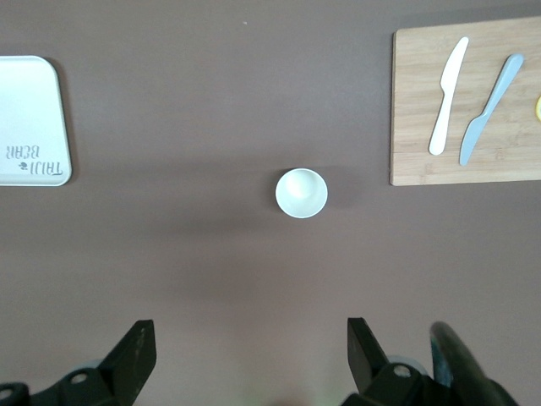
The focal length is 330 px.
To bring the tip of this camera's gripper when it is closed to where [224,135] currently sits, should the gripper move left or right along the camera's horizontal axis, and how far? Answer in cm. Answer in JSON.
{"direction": "left", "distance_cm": 7.1}

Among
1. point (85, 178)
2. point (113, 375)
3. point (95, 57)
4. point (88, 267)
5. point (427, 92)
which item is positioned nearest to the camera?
point (113, 375)

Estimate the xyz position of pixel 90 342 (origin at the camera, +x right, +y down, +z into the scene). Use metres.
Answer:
(-0.386, 0.294, 0.686)

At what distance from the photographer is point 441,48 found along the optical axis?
0.487 m

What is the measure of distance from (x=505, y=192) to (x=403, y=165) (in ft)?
0.600

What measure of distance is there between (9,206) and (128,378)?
2.217 feet

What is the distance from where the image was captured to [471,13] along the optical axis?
1.591ft

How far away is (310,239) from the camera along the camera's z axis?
0.593 metres

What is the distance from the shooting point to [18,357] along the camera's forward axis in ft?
2.332

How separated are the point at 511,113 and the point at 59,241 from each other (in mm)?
825

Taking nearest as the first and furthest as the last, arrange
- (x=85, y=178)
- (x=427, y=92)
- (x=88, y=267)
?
(x=427, y=92) < (x=85, y=178) < (x=88, y=267)

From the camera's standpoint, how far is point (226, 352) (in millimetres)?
666

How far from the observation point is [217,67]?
0.531m

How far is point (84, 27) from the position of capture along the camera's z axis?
0.532m

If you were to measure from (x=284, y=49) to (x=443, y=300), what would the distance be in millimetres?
525

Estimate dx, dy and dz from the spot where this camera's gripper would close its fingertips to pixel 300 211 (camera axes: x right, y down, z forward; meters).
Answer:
(0.055, -0.049, 0.349)

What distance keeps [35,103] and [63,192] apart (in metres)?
0.160

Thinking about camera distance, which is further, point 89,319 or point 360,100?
point 89,319

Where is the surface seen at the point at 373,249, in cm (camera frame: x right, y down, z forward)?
(18.2, 8.2, 58.8)

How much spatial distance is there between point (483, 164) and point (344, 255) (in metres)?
0.272

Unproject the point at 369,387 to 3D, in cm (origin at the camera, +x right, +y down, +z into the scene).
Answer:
(2.9, 5.5, 9.7)

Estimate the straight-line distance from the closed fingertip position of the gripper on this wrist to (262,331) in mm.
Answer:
520

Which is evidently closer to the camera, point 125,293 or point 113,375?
point 113,375

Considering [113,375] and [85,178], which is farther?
[85,178]

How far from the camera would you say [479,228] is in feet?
1.849

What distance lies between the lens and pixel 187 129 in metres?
0.560

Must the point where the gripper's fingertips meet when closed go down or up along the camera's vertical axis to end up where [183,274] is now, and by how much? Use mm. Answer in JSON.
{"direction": "down", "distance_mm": 75}
